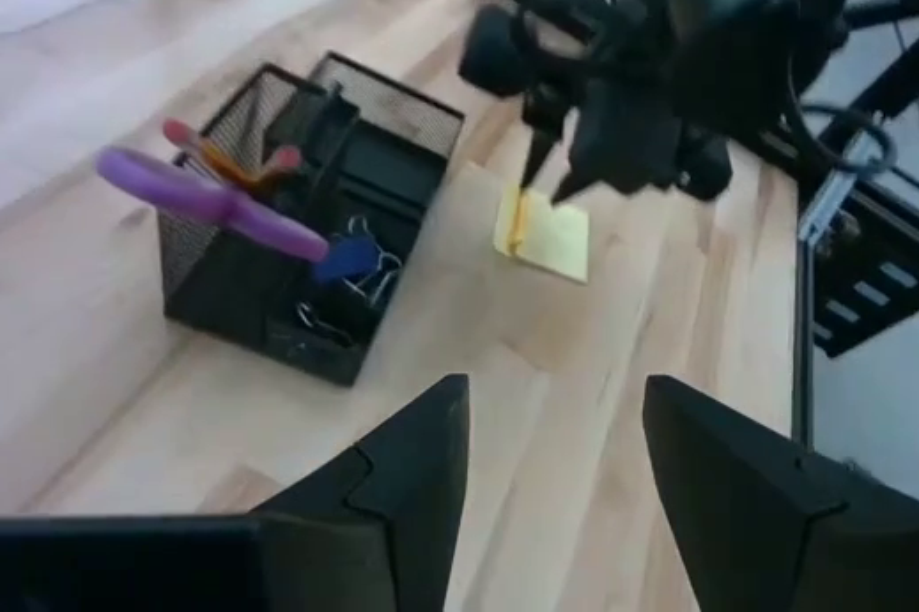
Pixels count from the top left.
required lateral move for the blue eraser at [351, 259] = left
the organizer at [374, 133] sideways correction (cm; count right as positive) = -10.9
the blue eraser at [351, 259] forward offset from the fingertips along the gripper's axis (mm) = 221
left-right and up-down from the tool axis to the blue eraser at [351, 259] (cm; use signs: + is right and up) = [-10.1, -3.5]
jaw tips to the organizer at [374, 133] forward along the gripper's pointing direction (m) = 0.337
